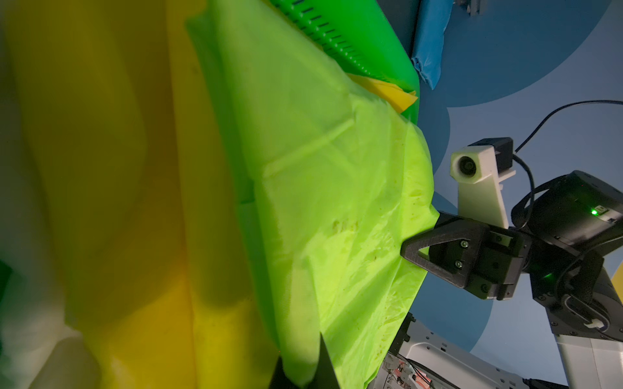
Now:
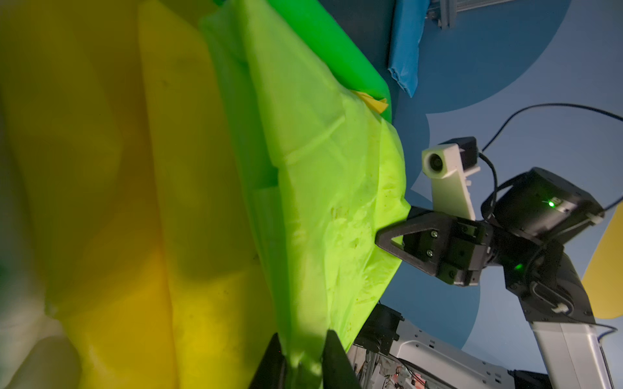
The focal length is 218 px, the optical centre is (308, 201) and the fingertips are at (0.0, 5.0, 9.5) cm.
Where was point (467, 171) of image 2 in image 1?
[501, 175]
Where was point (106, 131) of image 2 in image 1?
[133, 124]
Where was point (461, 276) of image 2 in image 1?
[495, 290]
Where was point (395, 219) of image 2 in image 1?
[422, 228]
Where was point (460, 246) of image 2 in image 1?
[494, 257]
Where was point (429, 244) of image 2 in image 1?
[458, 254]
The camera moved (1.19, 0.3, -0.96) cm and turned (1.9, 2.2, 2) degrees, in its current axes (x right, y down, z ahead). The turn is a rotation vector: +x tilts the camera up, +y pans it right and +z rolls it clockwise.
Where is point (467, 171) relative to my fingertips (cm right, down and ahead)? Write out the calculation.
In image 1: (501, 175)
Lens distortion: small
Corrected for the turn = (501, 175) rotated by (-1.9, -2.2, -2) degrees = (485, 177)
Parallax in x = 485 - 467 = 18 px
Pixels from centre = 485 - 308 = 177 px
Depth = (focal length * move right - pixels from centre * move ahead) / parallax = (218 * 1.19 - 177 * (-0.96)) / 18 = (259.42 - (-169.92)) / 18 = 429.34 / 18 = 23.9 cm
Right of the camera: about 17.5 cm
Down from the camera: about -3.1 cm
Offset = (right, down, depth) - fingertips = (17.5, -3.1, 23.9) - (0.0, 5.0, 9.5) = (17.5, -8.1, 14.4) cm
Between the fingers? no
